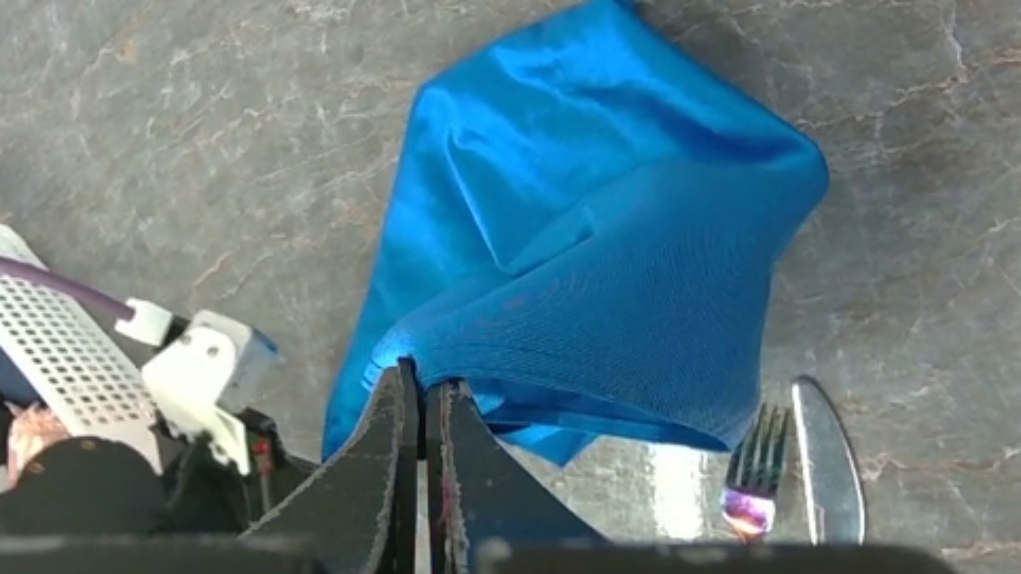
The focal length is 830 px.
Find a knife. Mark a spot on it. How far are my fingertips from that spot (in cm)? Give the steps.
Where the fingertips would meet: at (425, 385), depth: about 14.9 cm
Knife: at (833, 498), depth: about 36.8 cm
Forward = object depth - fingertip depth = 36.8 - 14.9 = 21.9 cm
Right of the fingertips: about 18.0 cm
Down from the fingertips: about 8.2 cm
Straight-line distance = sqrt(forward^2 + right^2 + down^2) = sqrt(21.9^2 + 18.0^2 + 8.2^2) = 29.5 cm
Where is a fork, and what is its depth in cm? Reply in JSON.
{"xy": [759, 458], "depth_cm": 38.1}
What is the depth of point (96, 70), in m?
0.625
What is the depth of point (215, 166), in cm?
56.7
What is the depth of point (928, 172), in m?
0.332
